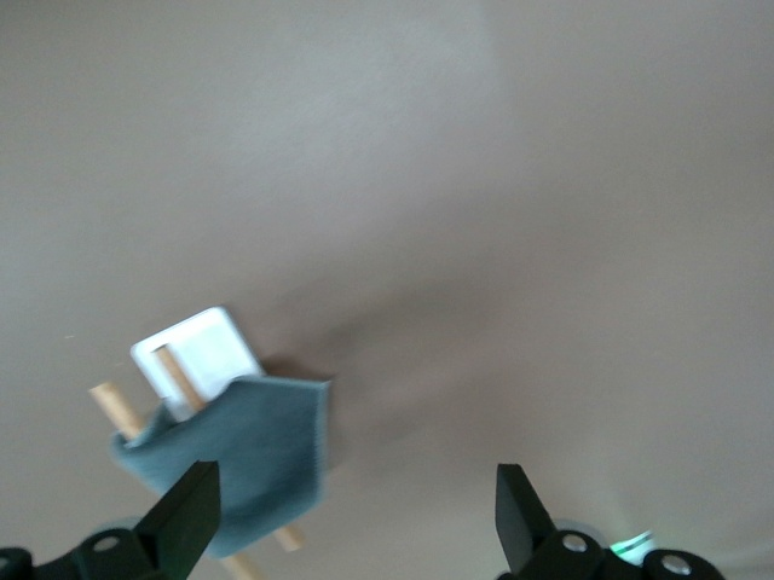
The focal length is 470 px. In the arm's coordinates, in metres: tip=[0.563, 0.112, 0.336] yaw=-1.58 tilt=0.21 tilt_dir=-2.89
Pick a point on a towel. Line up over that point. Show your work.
Towel: at (261, 429)
Spot straight below the gripper: (361, 261)
Offset right in the picture ≈ -0.099 m
Offset up in the picture ≈ -0.137 m
Picture right, in the arm's axes = (cos(yaw), sin(yaw)) = (cos(-1.58), sin(-1.58)) = (-0.009, -1.000)
Picture up, in the arm's axes = (-sin(yaw), cos(yaw)) = (1.000, -0.009)
Move = offset right * picture right + offset up * picture up = -0.099 * (-0.009, -1.000) + (-0.137) * (1.000, -0.009) = (-0.136, 0.100) m
New position = tip + move = (0.563, 0.112) + (-0.136, 0.100) = (0.427, 0.212) m
Distance to move = sqrt((-0.136)^2 + 0.100^2) = 0.169 m
Lined up before the move (within 0.02 m)? 0.169 >= 0.02, so no
